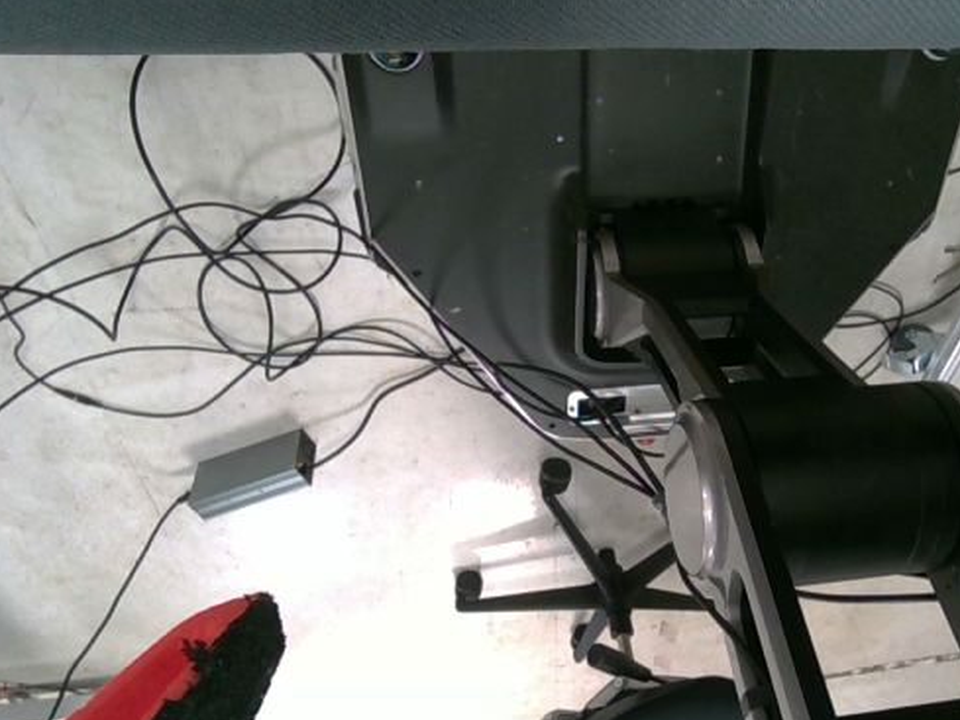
I'd like to know the width of the small grey box at (250, 475).
Options: 1 cm | 2 cm | 5 cm | 10 cm
10 cm
